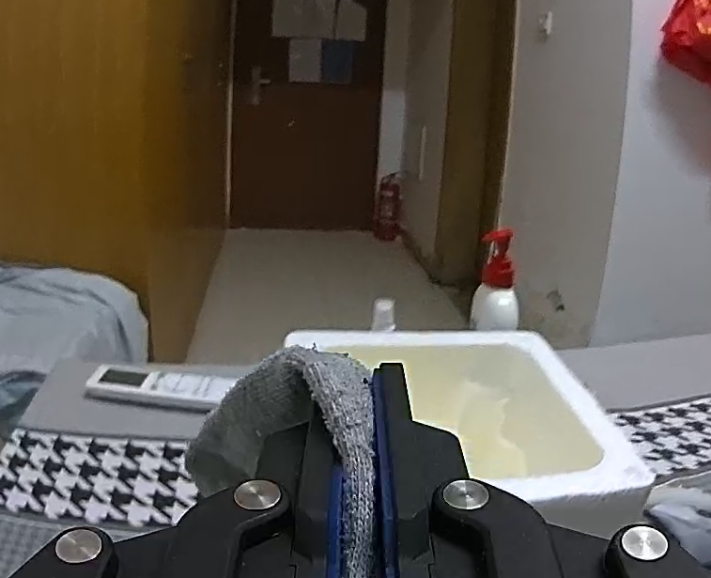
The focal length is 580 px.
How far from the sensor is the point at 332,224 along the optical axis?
13.549 ft

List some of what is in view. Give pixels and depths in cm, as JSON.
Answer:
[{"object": "grey knitted sock", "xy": [362, 502], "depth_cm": 8.6}]

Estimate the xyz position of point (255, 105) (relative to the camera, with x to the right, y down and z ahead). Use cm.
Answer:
(-68.1, -123.7, 376.1)

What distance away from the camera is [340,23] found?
3.640 m

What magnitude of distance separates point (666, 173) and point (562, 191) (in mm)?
391

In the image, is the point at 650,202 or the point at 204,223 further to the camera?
the point at 204,223

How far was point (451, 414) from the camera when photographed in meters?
0.375

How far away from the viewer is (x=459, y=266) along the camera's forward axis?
121.82 inches

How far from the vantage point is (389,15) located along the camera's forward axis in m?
3.657

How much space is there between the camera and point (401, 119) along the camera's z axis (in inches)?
154.85

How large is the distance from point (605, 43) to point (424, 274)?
201.3 centimetres

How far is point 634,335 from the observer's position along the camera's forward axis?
1646mm

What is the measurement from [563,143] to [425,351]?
1617 mm

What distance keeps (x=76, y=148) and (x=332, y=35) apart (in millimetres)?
2748

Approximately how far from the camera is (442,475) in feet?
0.288

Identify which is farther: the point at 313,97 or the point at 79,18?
the point at 313,97

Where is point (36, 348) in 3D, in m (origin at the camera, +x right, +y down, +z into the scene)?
(-0.685, 0.141, 1.110)
